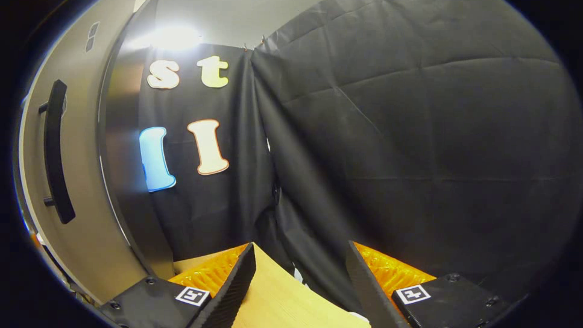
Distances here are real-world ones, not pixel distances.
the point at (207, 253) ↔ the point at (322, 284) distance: 631 mm
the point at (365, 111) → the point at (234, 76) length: 907 mm
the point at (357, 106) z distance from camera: 601 mm
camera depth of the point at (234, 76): 1086 mm
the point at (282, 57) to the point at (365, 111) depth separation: 314 mm
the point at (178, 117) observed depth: 793 mm
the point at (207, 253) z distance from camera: 805 mm
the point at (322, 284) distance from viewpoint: 837 mm
